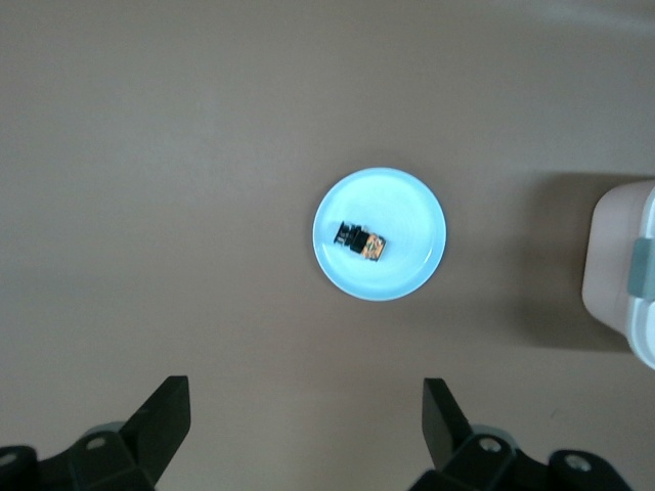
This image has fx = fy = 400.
Operator: In the camera on the hand, the plate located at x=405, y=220 is how much up or down from the gripper center line (m)?
Robot: Up: 0.069 metres.
Operator: Distance of the switch from the gripper fingertips (m)?
Robot: Around 0.389 metres.
Operator: What is the depth gap between the gripper fingertips and the plate, along the approach direction only (m)?
Robot: Around 0.409 metres.
Operator: State the lateral offset of the plate with respect to the gripper tips. Report lengths in m.
Robot: Right: 0.116 metres.
